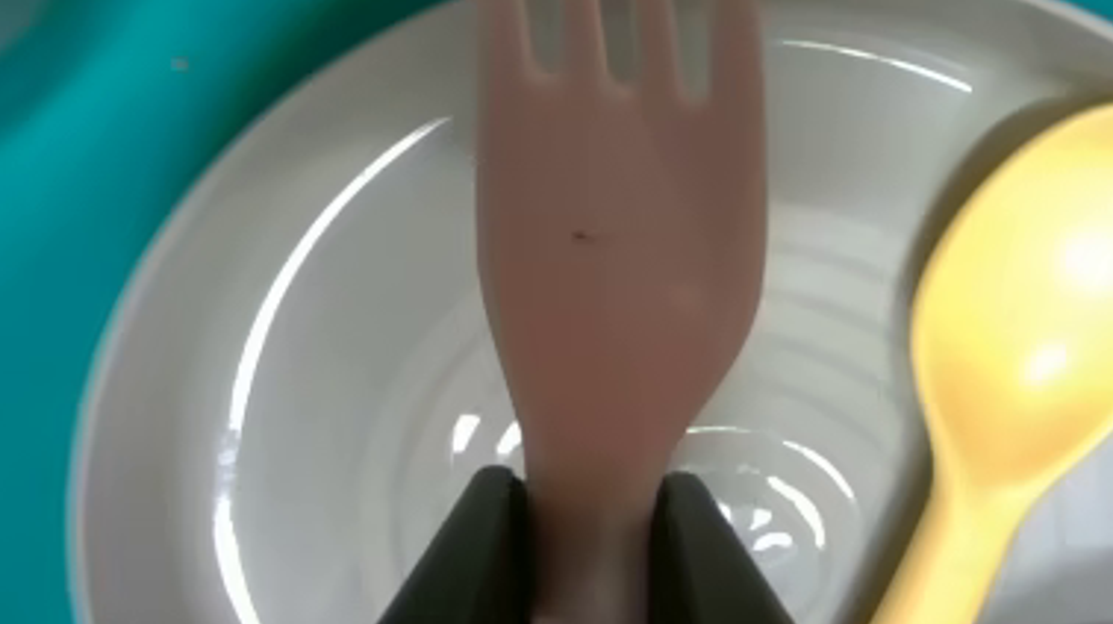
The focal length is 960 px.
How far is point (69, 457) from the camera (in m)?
0.159
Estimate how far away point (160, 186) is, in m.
0.146
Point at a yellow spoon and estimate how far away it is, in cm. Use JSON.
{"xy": [1070, 251], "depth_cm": 12.7}
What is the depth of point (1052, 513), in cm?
14.5
